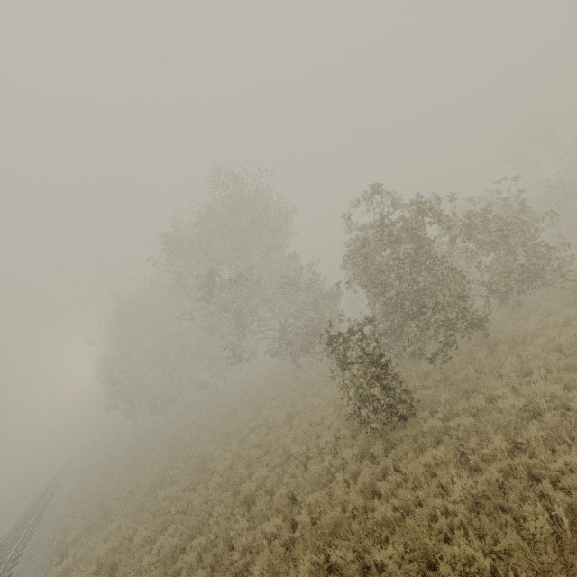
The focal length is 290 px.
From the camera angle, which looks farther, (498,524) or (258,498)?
(258,498)

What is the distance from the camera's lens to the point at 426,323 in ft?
36.8

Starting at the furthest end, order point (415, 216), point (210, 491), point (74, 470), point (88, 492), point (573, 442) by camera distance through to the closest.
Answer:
1. point (74, 470)
2. point (88, 492)
3. point (210, 491)
4. point (415, 216)
5. point (573, 442)

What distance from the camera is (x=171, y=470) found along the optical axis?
646 inches

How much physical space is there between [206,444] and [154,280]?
2531 cm

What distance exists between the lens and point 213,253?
2173 cm

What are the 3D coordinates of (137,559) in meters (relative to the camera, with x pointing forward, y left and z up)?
(9.10, 4.76, -8.55)

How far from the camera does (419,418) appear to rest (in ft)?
29.2

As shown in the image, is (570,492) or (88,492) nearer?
(570,492)

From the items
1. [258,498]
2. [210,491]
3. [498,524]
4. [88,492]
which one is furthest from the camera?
[88,492]

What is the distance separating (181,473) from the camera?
47.0 ft

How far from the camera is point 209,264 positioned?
19.8m

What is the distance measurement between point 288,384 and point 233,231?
12684 millimetres

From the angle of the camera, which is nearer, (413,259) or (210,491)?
(413,259)

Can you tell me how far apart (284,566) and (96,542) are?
11697 mm

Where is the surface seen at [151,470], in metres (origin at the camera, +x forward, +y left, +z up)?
(18.42, 8.78, -11.60)

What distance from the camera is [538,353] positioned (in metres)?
8.73

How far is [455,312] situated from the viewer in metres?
9.72

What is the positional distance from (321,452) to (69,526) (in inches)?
605
